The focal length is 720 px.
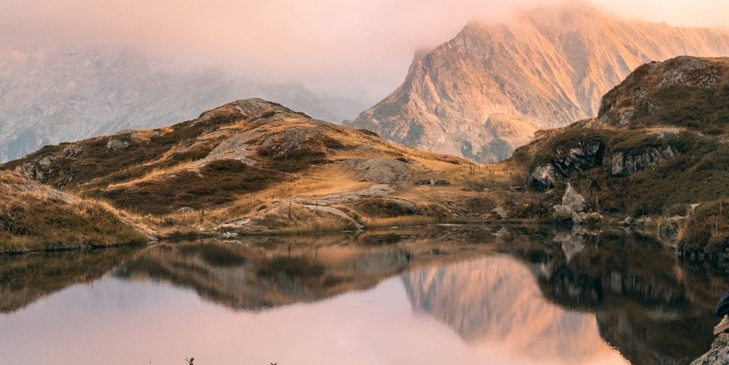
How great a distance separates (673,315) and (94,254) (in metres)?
29.0

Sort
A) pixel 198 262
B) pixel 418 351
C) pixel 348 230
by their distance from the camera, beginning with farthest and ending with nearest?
pixel 348 230, pixel 198 262, pixel 418 351

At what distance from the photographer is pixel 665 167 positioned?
72.8 meters

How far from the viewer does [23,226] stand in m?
38.7

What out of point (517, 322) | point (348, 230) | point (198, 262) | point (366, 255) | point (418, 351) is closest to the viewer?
point (418, 351)

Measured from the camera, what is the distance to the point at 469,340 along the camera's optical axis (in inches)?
753

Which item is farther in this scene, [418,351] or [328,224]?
[328,224]

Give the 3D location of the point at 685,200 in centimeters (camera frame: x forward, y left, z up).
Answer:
(6221, -2494, -137)

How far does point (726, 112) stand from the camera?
83.6m

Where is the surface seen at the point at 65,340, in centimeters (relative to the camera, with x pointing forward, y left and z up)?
(1652, 723, -383)

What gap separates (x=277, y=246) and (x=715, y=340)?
45.3 m

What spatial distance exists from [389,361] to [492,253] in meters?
28.2

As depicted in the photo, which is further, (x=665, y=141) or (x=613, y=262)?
(x=665, y=141)

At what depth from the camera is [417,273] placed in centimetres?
3458

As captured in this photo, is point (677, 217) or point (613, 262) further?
point (677, 217)

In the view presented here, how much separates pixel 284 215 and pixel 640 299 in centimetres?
4461

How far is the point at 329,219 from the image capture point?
6885cm

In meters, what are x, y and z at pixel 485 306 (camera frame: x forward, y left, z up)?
(24.83, -3.82, -4.09)

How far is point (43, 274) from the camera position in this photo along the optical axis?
92.8 feet

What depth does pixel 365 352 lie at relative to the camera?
17.4m

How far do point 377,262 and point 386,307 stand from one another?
15.4 meters

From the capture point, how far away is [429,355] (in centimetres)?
1712

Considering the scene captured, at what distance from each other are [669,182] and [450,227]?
1915cm
